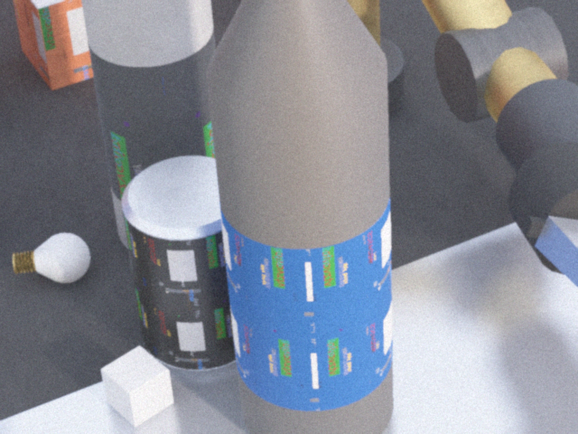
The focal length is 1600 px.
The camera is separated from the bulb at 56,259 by 99.9cm.
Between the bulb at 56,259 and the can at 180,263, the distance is 13.6cm.
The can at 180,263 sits 89.2cm from the camera.
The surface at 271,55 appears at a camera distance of 73.9cm.
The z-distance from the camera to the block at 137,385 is 90.5cm.
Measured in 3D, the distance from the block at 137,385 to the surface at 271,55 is 24.9cm.
